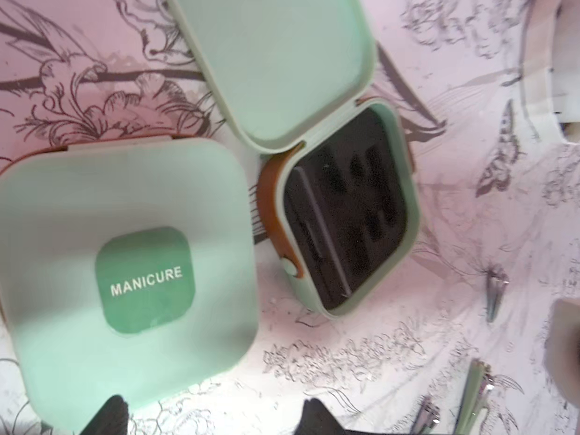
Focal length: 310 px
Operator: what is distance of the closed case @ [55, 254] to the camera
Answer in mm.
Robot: about 96 mm
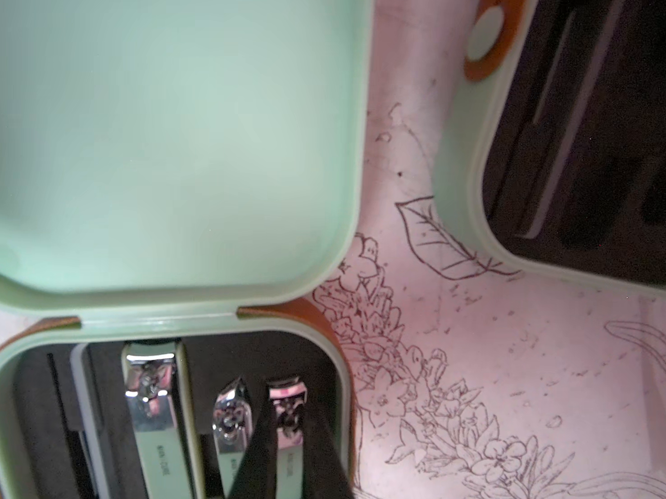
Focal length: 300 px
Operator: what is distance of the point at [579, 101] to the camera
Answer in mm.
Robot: about 95 mm
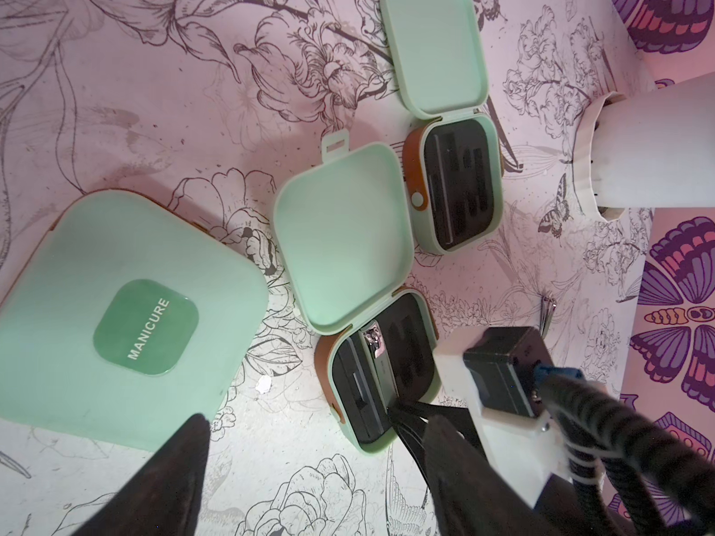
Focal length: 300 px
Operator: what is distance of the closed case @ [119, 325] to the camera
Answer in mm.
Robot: about 129 mm
